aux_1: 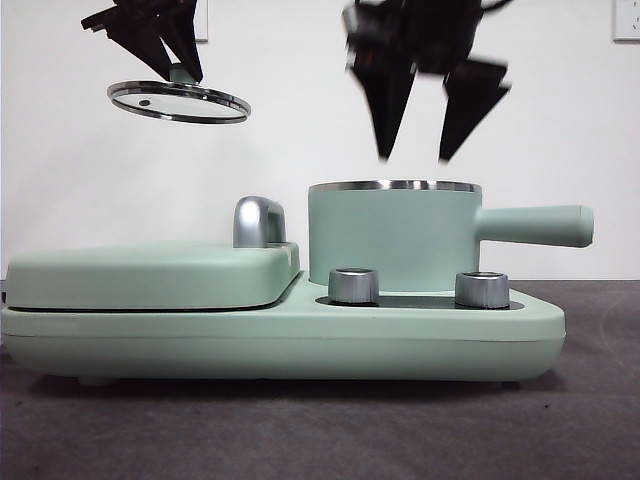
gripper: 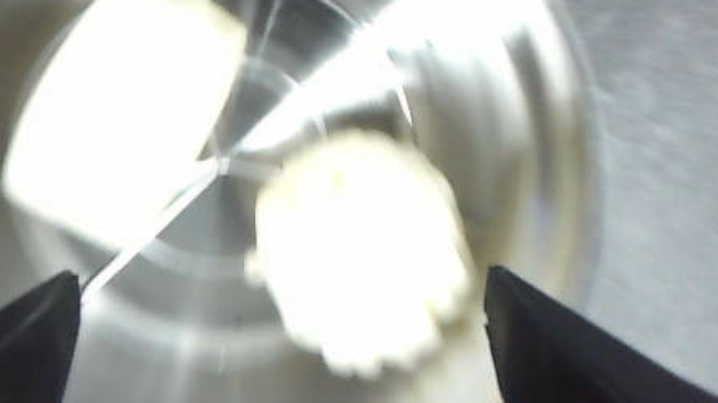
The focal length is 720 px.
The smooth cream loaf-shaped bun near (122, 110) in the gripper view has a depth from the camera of 15.3 cm.
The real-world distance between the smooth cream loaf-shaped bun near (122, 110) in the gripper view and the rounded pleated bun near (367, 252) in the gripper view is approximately 6.4 cm.
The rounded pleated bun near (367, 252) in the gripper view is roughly 5.1 cm across.
